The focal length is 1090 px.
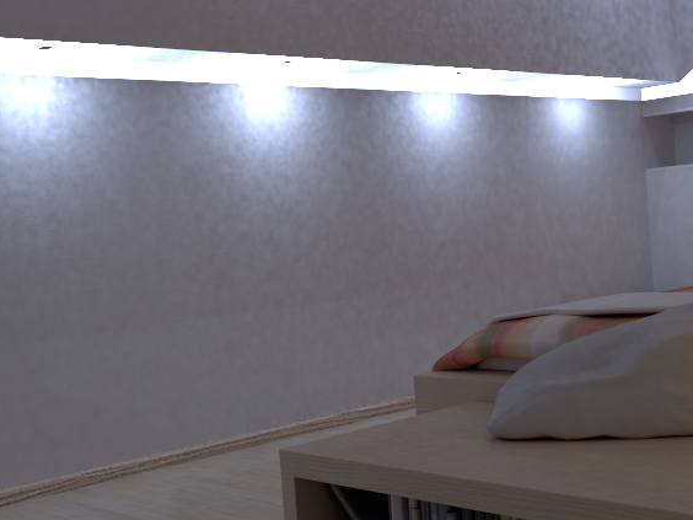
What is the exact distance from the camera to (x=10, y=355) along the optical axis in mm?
3318

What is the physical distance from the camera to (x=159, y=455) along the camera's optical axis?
3.65m

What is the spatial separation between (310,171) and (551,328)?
168 centimetres

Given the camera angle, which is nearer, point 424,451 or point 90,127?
point 424,451

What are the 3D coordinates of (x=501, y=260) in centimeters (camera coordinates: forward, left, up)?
(493, -70, 0)

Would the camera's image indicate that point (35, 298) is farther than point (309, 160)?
No

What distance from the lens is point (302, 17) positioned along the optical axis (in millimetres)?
3870

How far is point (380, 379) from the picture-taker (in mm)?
4390

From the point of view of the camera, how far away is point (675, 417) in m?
2.12

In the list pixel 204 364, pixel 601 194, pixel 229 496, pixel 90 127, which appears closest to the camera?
pixel 229 496

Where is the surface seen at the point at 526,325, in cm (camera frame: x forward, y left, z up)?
(278, -46, -17)

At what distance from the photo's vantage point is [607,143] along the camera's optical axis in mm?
5526

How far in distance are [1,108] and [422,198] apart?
6.15ft

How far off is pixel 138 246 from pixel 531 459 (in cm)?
196

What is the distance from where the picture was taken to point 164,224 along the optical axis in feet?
12.2

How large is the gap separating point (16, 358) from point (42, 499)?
1.44 ft

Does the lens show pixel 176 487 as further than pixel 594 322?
Yes

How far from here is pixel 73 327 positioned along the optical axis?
3.47 metres

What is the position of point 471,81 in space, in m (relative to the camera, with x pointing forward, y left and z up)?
(4.82, -0.55, 0.78)

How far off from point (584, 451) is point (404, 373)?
2.43m

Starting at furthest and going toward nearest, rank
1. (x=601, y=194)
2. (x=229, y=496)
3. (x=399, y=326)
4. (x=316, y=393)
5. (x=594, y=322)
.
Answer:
1. (x=601, y=194)
2. (x=399, y=326)
3. (x=316, y=393)
4. (x=229, y=496)
5. (x=594, y=322)

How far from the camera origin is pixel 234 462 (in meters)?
3.66

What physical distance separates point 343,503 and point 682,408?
0.71 meters
